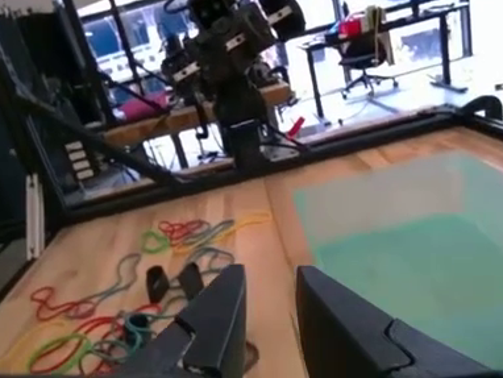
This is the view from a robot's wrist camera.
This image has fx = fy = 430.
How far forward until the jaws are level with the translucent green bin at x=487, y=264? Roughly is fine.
24 centimetres.
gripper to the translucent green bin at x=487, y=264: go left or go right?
Right.
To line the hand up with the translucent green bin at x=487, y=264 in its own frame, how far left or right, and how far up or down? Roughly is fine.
Right by 21 centimetres, down by 12 centimetres.
